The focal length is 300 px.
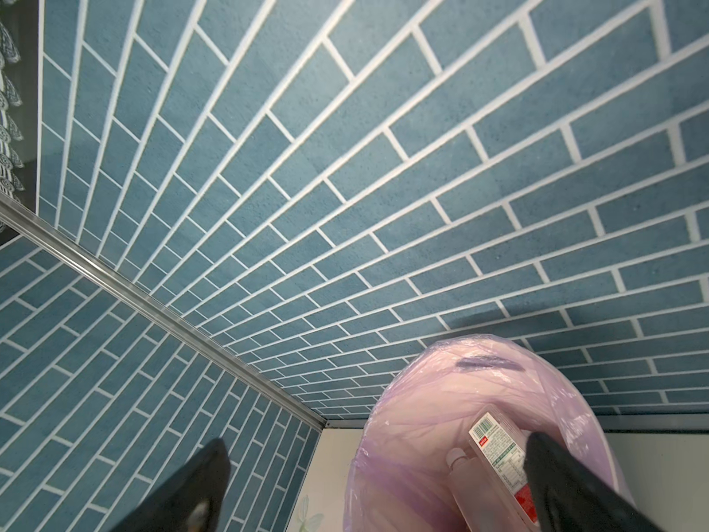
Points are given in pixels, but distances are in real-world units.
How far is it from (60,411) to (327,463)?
1.920ft

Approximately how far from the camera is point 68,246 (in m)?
0.677

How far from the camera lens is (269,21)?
0.870 ft

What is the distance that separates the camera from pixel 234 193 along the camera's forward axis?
41.8 cm

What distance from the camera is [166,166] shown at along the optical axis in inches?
16.71

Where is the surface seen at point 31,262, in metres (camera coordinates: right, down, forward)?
(-0.642, -0.005, 0.645)

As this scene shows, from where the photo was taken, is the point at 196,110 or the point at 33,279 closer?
the point at 196,110

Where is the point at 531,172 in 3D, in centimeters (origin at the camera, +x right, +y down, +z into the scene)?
(16.6, -8.1, 27.2)

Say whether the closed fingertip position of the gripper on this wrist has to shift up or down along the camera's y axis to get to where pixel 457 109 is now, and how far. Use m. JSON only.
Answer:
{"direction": "up", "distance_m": 0.182}

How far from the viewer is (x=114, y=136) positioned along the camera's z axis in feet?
1.378

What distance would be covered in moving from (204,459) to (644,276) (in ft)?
1.339

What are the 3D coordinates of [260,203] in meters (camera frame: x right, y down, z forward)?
(-0.123, -0.077, 0.412)

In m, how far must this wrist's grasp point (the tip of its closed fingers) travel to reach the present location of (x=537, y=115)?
0.271

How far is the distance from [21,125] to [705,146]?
791 millimetres

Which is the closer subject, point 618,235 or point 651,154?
point 651,154

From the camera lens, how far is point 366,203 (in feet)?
1.166

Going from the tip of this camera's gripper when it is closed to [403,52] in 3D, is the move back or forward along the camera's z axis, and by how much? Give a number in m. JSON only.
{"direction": "forward", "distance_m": 0.156}

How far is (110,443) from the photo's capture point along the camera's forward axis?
0.634 metres

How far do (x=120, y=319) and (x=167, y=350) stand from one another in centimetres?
11.6

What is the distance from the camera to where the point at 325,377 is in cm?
73.8

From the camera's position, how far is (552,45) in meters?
0.214

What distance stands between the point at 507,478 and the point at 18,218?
958 mm

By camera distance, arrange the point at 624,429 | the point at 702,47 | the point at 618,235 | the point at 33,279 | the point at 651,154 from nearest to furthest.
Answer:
1. the point at 702,47
2. the point at 651,154
3. the point at 618,235
4. the point at 624,429
5. the point at 33,279

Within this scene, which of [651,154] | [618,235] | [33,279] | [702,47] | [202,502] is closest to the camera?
[202,502]

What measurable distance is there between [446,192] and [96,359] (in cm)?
77.1

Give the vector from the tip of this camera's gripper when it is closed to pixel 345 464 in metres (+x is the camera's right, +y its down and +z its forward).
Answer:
(-0.026, 0.427, 0.669)
